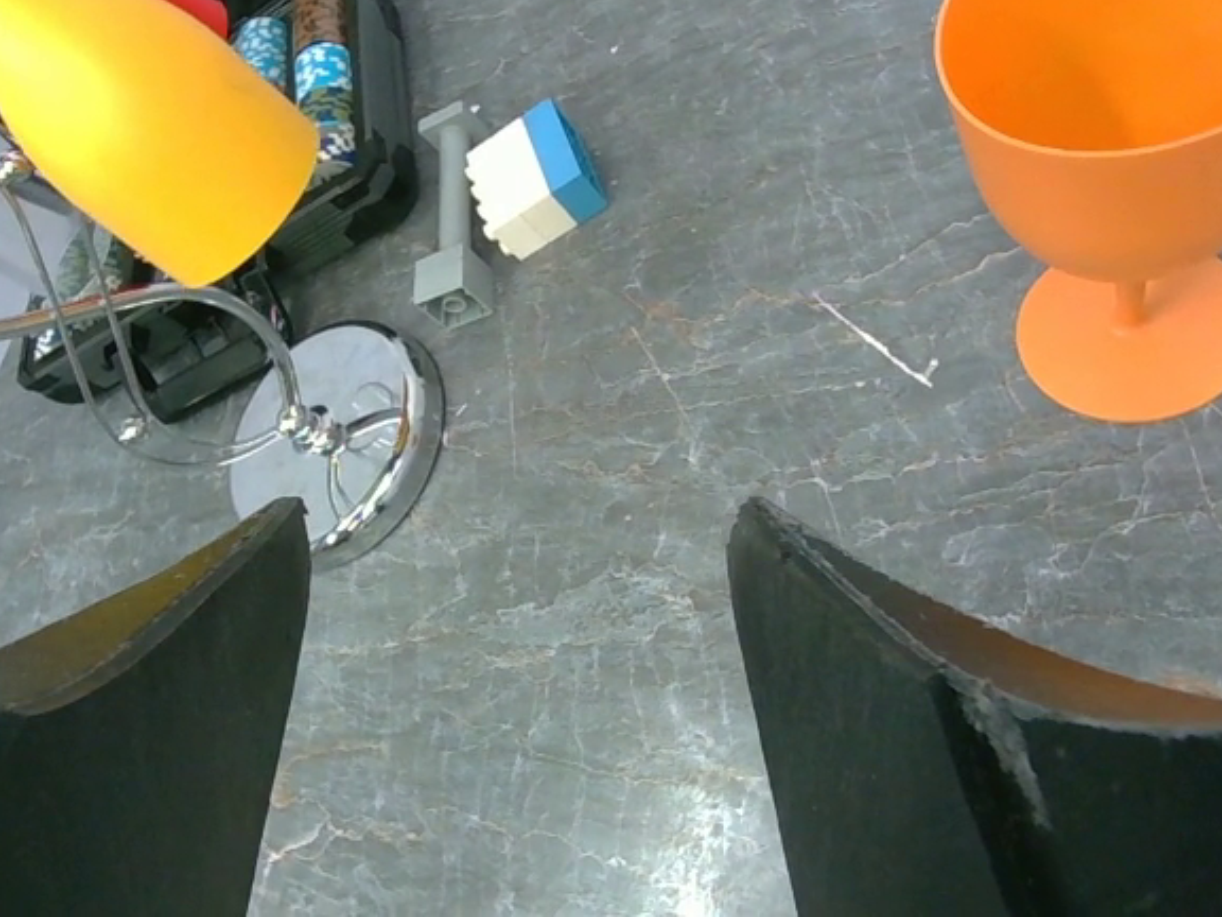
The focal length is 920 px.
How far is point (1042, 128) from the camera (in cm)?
27.0
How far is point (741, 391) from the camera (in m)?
0.407
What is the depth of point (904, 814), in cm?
8.0
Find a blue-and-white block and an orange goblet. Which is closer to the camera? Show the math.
Blue-and-white block: pixel (535, 183), depth ~ 48.0 cm
Orange goblet: pixel (1153, 20), depth ~ 24.7 cm
Comparison: 24.7 < 48.0
Answer: orange goblet
